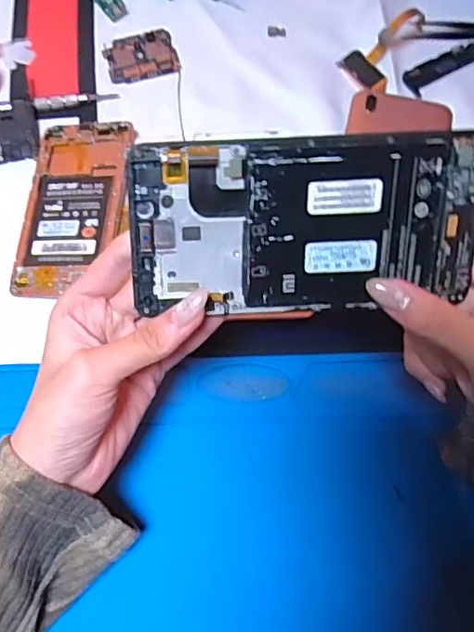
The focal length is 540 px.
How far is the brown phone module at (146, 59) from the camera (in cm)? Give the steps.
Endpoints: (108, 70), (177, 52)
Physical size ≈ 5.8 cm
Size in the image = √((177 - 108)² + (70 - 52)²) = 71 px
Depth = focal length × physical size / size in the image = 540 × 5.8 / 71 = 44.1 cm
